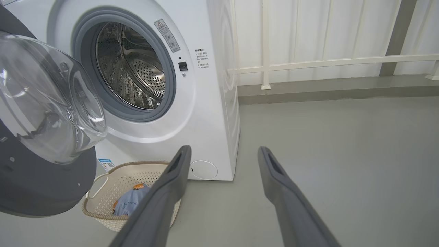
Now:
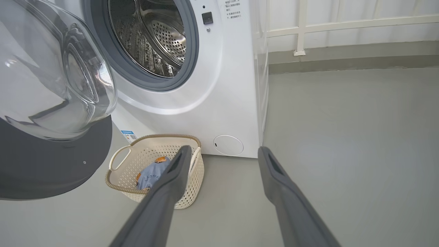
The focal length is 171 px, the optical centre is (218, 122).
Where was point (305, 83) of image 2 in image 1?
[271, 113]
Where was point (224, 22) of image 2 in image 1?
[196, 70]
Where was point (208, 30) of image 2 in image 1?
[184, 75]
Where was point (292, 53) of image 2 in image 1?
[259, 86]
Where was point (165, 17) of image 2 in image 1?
[146, 57]
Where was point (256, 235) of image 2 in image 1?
out of view
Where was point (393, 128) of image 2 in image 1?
[342, 149]
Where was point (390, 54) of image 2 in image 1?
[339, 88]
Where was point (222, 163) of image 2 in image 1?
[198, 188]
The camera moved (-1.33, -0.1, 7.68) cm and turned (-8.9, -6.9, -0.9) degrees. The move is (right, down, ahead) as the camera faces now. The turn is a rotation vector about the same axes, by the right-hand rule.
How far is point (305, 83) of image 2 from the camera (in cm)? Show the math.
In image 1: (271, 113)
Lens distortion: small
Without the rotation = (271, 113) rotated by (8.9, 6.9, 0.9) degrees = (296, 86)
Parallax in x = 296 − 305 = -9 px, too small to triangulate
Estimated depth ≈ 95.4 cm
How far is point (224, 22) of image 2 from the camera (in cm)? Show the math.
In image 1: (196, 70)
Lens distortion: small
Without the rotation = (196, 70) rotated by (8.9, 6.9, 0.9) degrees = (217, 40)
Parallax in y = 40 − 22 = 18 px
Pixels from centre = 40 − 122 = -82 px
Depth = (focal length × move down − pixels from centre × move ahead) / parallax = (171 × (-0.1) − (-82) × 7.68) / 18 = (-17.1 − (-629.76)) / 18 = 612.66 / 18 = 34.0 cm
